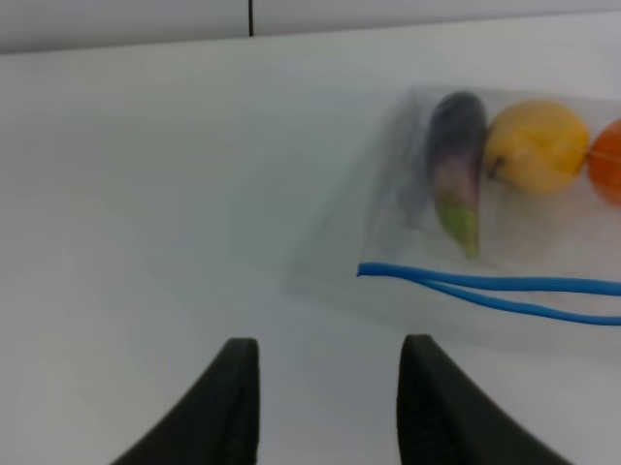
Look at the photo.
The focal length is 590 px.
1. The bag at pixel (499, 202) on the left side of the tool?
no
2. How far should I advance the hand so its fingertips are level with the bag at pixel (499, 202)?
0.282 metres
